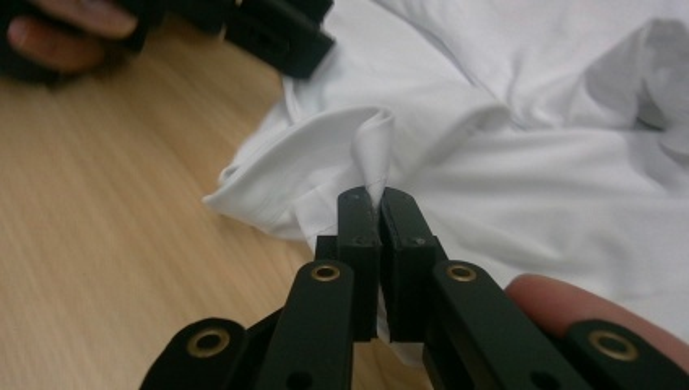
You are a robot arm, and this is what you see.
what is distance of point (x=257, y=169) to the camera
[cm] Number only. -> 12
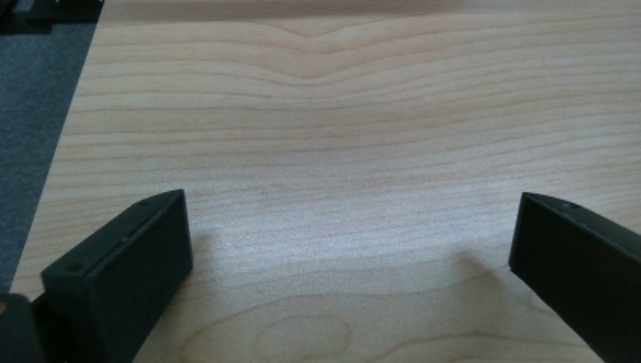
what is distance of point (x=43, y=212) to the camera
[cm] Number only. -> 10
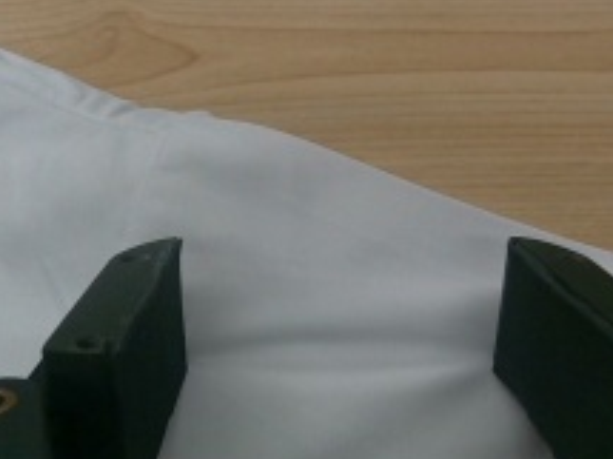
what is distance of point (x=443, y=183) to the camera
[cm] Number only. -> 13
